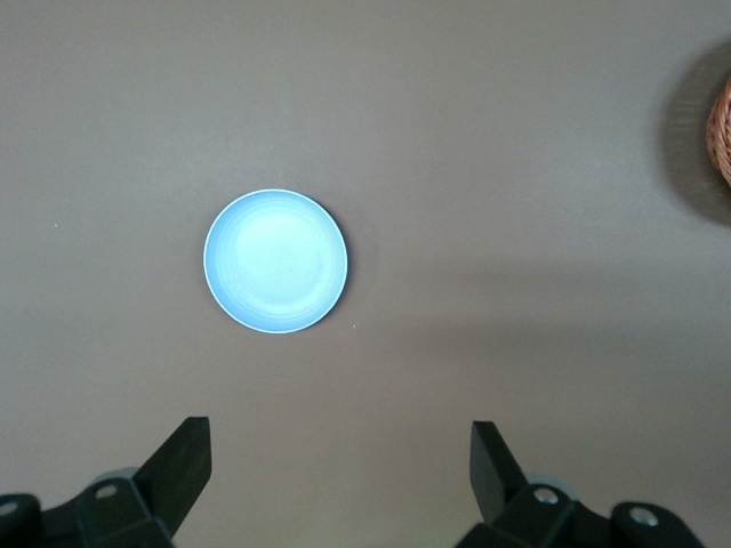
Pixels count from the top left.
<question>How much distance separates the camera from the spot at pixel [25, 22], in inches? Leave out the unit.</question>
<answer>23.6</answer>
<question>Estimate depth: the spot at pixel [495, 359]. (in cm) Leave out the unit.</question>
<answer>64.0</answer>
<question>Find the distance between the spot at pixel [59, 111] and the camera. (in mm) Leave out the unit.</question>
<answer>613</answer>
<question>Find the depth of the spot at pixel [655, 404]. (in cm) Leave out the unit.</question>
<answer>64.0</answer>
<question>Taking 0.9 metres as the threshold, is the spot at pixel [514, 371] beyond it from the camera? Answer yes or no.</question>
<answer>no</answer>
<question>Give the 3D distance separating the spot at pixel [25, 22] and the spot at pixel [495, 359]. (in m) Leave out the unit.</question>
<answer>0.798</answer>
